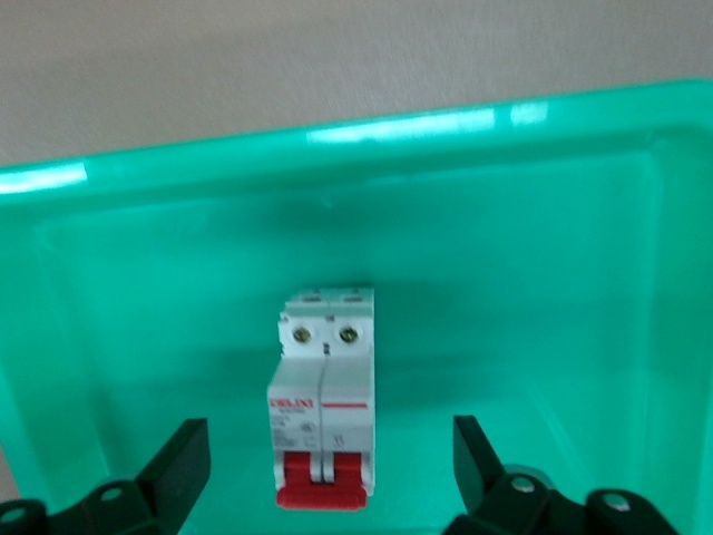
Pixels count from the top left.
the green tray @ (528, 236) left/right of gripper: right
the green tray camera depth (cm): 19.3
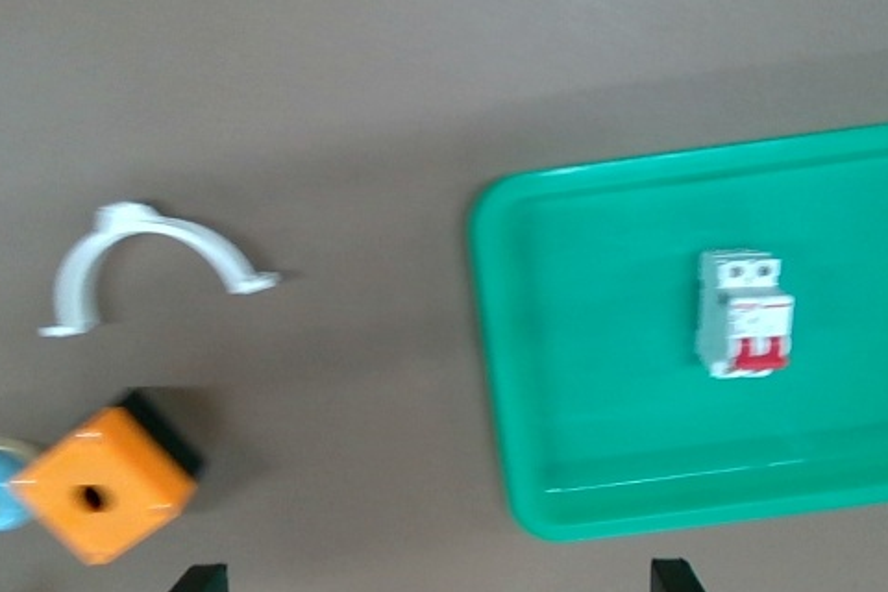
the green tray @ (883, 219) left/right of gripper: right
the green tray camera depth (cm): 47.1
